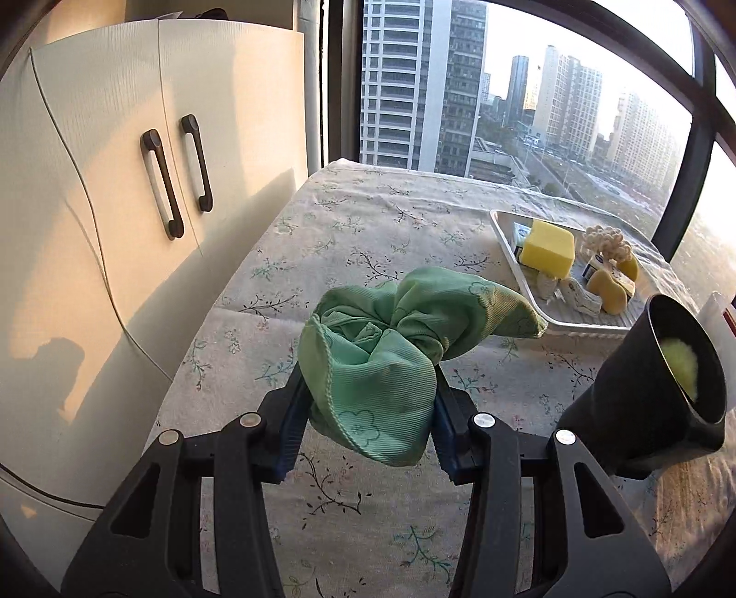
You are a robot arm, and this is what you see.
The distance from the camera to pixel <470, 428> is 7 centimetres.
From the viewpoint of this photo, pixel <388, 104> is 64 centimetres away.
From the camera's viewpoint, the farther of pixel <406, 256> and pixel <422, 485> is pixel <406, 256>.
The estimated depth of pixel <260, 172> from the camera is 43 centimetres.
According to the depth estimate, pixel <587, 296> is 23 centimetres from the camera.
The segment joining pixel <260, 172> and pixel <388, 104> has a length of 43 centimetres.
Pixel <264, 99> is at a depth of 37 centimetres.
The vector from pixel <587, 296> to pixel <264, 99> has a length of 54 centimetres.
